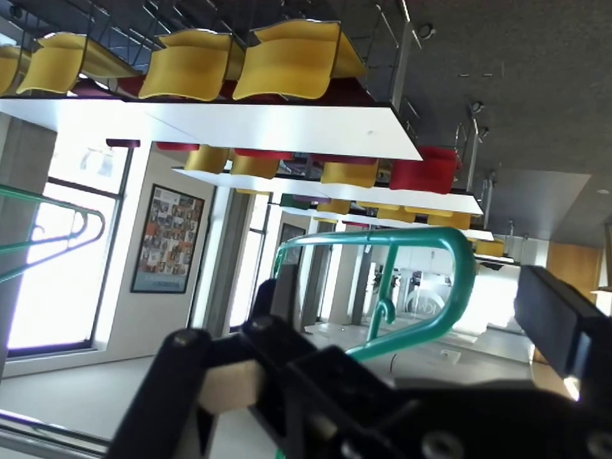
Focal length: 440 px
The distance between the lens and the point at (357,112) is 1.88 meters.
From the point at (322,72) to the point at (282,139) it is 0.76 meters.
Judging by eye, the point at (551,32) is 2.13 meters from the camera.
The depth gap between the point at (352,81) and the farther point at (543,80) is 0.56 meters.
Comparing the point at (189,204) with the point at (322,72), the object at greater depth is the point at (189,204).
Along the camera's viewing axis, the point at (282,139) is 2.48 meters out.
